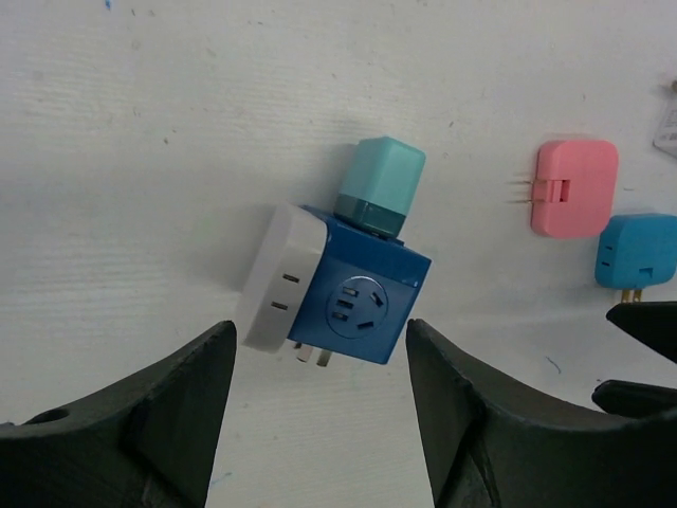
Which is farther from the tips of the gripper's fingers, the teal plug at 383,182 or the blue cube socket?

The teal plug.

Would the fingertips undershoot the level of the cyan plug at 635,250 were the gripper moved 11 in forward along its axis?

No.

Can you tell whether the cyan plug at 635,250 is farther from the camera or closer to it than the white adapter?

Farther.

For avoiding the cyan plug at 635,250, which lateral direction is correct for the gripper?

Left.

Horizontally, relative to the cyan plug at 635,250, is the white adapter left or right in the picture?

Left.

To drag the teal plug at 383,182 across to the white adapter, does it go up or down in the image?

Down.

